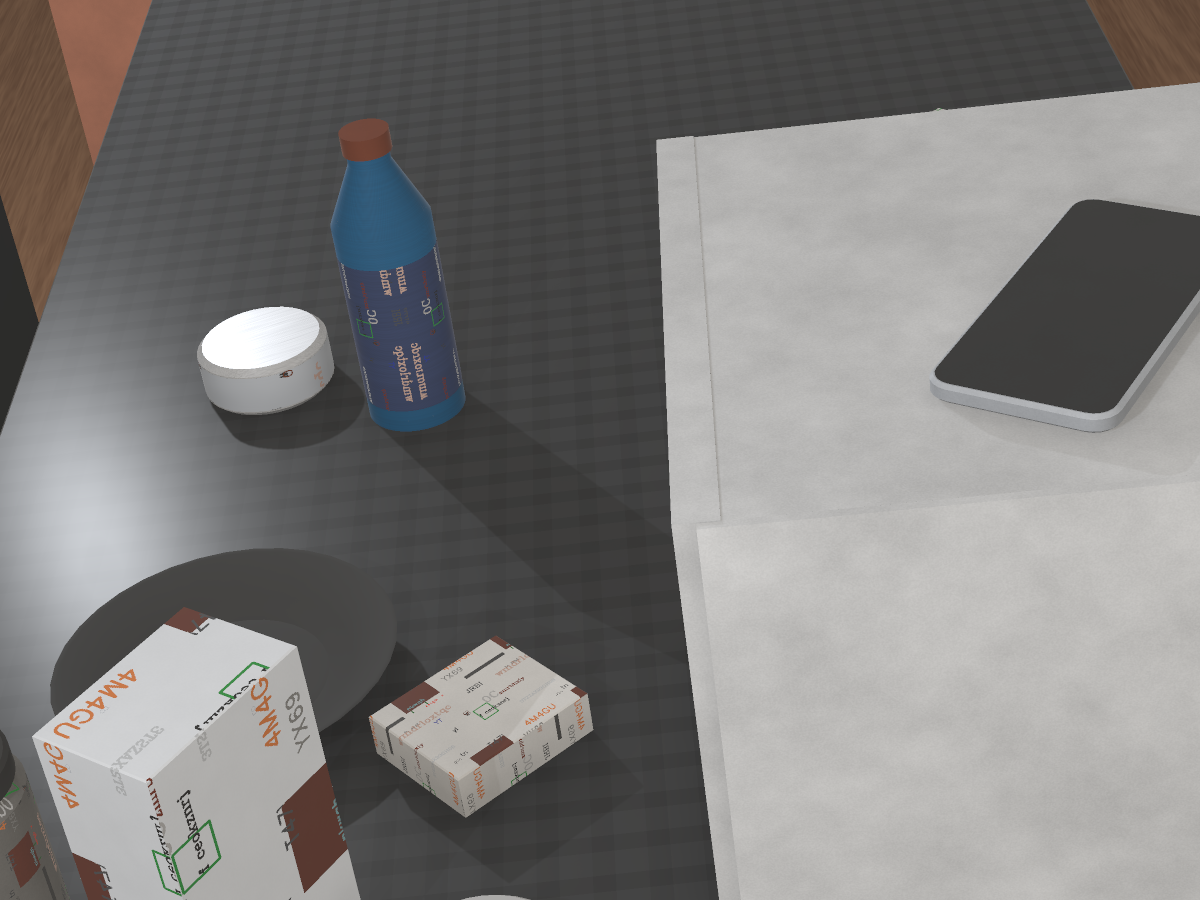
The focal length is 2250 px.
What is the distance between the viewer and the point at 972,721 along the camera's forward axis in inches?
32.67

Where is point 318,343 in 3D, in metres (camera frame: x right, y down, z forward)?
(-0.181, -0.068, 1.446)

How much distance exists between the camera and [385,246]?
133.4 cm

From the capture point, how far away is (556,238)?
1594mm

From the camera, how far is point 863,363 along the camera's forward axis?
0.858 m

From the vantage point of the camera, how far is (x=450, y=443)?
4.560 feet

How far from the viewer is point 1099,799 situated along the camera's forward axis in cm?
85.1

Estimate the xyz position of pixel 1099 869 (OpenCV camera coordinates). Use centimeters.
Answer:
(19.3, 16.2, 87.2)

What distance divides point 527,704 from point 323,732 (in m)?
0.117

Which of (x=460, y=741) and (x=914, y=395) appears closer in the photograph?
(x=914, y=395)

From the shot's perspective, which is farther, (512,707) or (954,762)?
(512,707)

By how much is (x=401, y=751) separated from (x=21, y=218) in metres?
2.183

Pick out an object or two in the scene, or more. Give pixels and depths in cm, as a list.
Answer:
- bottle [394, 287]: 135.0 cm
- can [265, 360]: 143.1 cm

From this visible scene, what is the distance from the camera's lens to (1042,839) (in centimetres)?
86.3

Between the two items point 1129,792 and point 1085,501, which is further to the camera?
point 1129,792

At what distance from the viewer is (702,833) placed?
1.079m

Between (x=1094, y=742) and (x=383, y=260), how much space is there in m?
0.632

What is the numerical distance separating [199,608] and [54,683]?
9.8 centimetres
